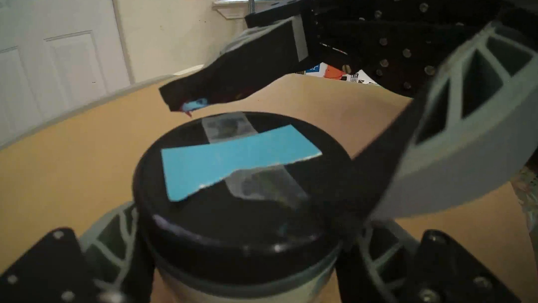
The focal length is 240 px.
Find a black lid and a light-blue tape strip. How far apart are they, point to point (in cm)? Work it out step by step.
Black lid: at (219, 236), depth ~ 5.2 cm
Light-blue tape strip: at (192, 168), depth ~ 7.1 cm
Gap across the image ~ 1.6 cm
Depth gap = 7.1 - 5.2 = 1.9 cm
Straight-line distance = sqrt(gap across the image**2 + depth gap**2) = sqrt(1.6**2 + 1.9**2) = 2.5 cm
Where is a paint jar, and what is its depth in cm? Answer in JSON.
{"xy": [245, 262], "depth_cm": 5.1}
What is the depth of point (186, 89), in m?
0.100
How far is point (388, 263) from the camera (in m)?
0.065
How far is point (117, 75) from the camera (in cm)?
104.2
